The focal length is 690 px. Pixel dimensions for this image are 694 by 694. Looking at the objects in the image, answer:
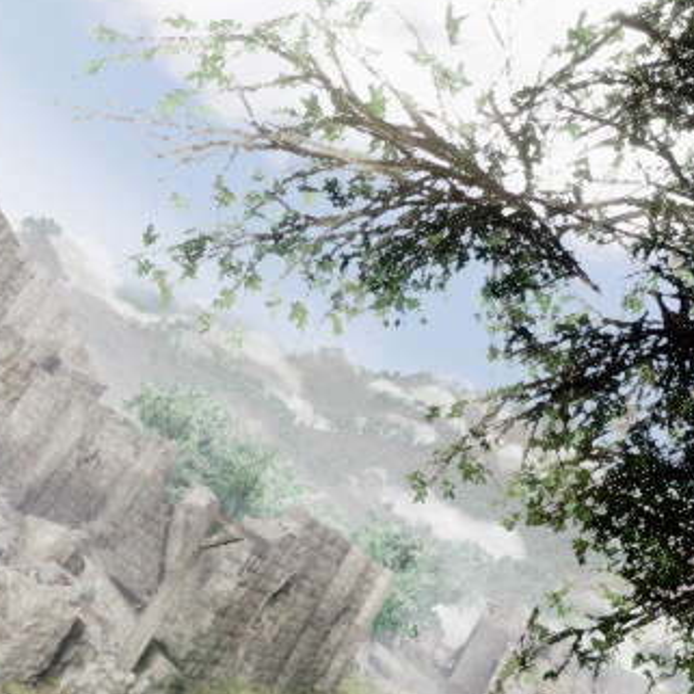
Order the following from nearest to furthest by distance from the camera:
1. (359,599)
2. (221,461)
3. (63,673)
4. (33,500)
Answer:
(63,673) < (359,599) < (33,500) < (221,461)

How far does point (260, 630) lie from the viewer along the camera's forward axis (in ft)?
71.8

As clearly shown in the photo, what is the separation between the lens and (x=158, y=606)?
12.7 m

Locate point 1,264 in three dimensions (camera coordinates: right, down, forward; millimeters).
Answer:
(-16046, -3611, 31694)

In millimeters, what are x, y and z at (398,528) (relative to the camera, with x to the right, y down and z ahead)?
(2762, 10206, 37470)

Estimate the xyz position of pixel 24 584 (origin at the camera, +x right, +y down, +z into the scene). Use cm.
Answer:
(-599, 445, 1213)

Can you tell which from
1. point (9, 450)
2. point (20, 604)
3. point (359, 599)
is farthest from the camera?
point (9, 450)

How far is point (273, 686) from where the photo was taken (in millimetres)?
23633

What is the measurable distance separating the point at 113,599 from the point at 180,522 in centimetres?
1005

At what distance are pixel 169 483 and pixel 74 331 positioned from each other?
1080 centimetres

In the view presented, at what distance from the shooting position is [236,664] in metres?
21.5

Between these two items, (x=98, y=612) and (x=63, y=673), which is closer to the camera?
(x=63, y=673)

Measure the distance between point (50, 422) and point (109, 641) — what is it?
62.2 feet

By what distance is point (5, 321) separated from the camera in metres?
32.7

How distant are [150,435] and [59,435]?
4.91m

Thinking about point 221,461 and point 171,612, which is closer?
point 171,612

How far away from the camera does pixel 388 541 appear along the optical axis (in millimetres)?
37149

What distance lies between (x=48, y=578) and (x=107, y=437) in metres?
18.8

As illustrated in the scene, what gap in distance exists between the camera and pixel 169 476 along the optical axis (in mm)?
29769

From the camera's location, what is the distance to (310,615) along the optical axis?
24.2 metres

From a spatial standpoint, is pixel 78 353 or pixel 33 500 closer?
pixel 33 500

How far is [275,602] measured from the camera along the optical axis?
22084mm

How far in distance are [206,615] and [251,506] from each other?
20.3m
